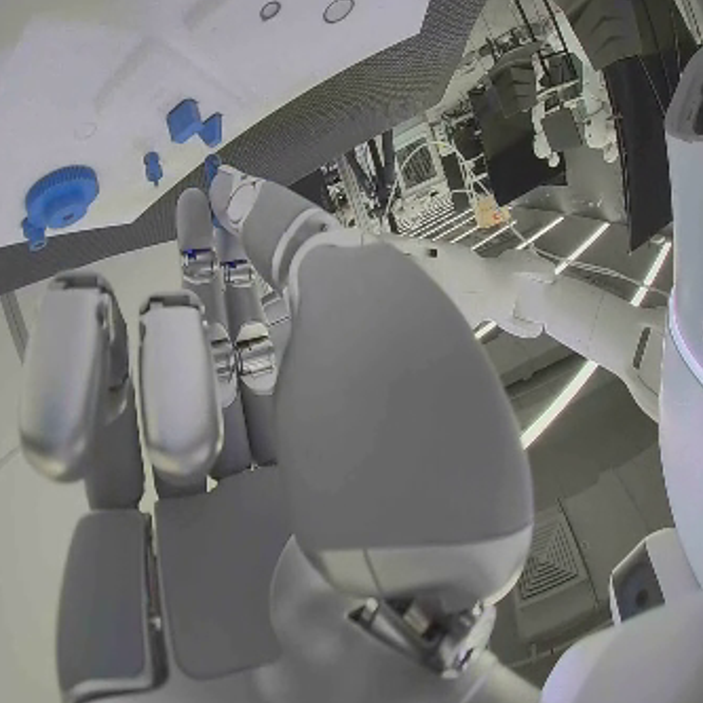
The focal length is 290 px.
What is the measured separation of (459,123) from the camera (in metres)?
2.550

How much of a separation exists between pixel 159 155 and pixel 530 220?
15.092 ft

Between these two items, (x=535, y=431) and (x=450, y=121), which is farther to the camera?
(x=450, y=121)

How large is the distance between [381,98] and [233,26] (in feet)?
0.999

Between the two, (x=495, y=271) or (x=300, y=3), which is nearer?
(x=300, y=3)

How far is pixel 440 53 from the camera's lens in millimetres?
274

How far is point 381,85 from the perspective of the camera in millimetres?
303

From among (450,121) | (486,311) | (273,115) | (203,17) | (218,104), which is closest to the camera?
(203,17)

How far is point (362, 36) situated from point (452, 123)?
3143mm

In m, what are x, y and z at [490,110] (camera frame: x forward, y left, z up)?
(2.324, -1.524, 1.868)

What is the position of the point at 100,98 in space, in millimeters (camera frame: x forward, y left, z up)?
(88, 137, 110)

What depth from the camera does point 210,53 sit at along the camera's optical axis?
113 mm

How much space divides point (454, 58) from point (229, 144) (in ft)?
1.084

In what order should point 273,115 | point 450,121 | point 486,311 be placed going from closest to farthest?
point 273,115 < point 486,311 < point 450,121

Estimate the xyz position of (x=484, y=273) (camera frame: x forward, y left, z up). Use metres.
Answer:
(0.379, -0.191, 0.082)

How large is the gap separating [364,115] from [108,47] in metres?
0.393

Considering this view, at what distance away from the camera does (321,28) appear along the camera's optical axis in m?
0.142

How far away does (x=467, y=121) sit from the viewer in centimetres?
252.6

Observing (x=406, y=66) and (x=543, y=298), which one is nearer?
(x=406, y=66)

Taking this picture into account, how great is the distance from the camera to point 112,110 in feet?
0.339

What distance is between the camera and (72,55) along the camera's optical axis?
5.4 centimetres

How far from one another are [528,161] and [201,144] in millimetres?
3447

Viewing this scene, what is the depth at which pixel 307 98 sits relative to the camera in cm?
24.8
